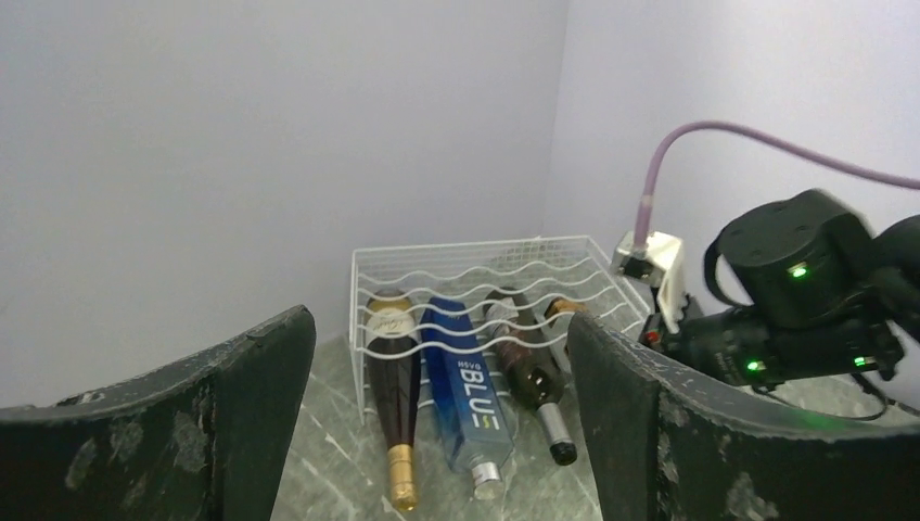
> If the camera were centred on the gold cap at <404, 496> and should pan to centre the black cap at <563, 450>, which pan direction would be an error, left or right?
Left
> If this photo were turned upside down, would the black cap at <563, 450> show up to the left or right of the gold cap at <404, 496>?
Left
